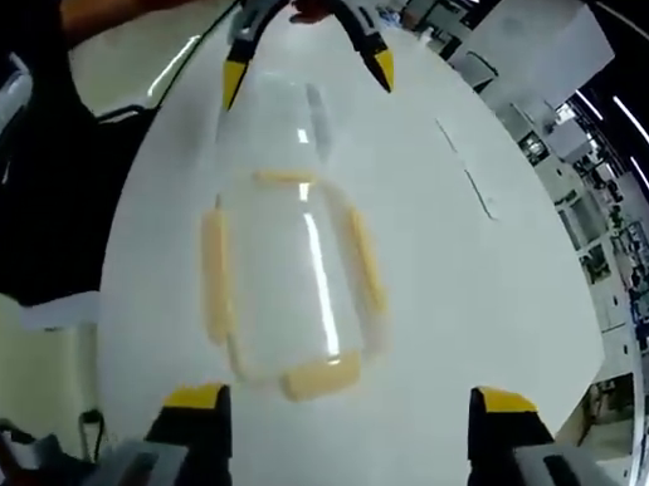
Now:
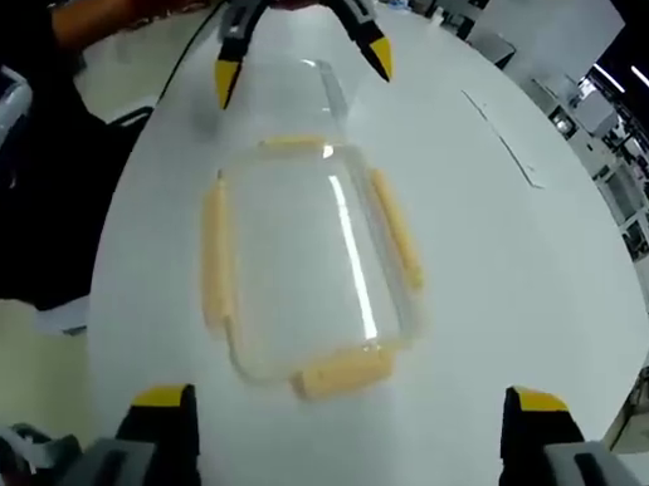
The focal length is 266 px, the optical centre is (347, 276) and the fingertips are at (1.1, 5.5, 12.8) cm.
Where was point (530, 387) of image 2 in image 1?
[495, 388]
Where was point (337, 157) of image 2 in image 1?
[317, 195]
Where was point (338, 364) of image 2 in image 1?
[318, 370]
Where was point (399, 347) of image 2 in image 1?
[364, 359]
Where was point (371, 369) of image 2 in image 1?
[345, 376]
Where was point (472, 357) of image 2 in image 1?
[425, 368]
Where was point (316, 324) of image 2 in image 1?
[298, 339]
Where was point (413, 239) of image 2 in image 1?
[377, 269]
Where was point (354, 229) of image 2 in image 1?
[326, 261]
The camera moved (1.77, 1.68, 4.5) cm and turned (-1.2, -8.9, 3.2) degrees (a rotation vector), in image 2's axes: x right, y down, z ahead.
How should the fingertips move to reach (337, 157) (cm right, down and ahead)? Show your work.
Same point in image 1: (317, 195)
Lens distortion: too large to triangulate
Estimated depth ≈ 24.7 cm
Right of the camera ≈ -0.9 cm
Down from the camera ≈ -11.9 cm
From the fingertips = (right, down, depth) - fingertips = (-0.9, -11.9, 24.7) - (1.1, 5.5, 12.8) = (-2.0, -17.4, 11.9) cm
Between the fingers? no
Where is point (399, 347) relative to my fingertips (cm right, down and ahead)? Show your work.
Same point in image 1: (364, 359)
Lens distortion: too large to triangulate
Estimated depth ≈ 18.7 cm
Right of the camera ≈ 3.8 cm
Down from the camera ≈ 5.2 cm
From the fingertips = (right, down, depth) - fingertips = (3.8, 5.2, 18.7) - (1.1, 5.5, 12.8) = (2.7, -0.3, 5.9) cm
Between the fingers? no
